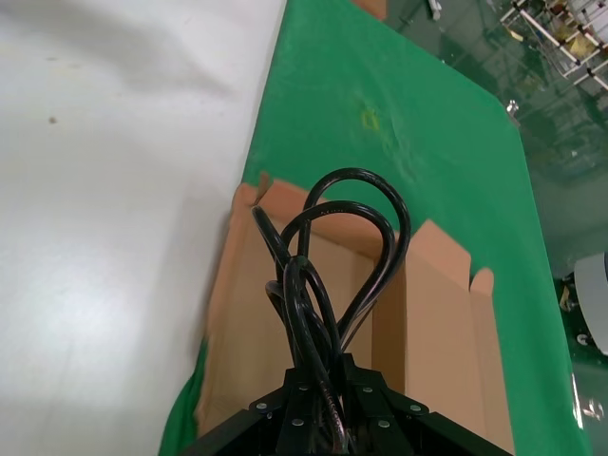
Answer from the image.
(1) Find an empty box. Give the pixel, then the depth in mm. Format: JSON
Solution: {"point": [433, 313], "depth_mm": 451}
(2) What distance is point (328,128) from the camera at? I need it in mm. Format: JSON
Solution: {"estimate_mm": 537}
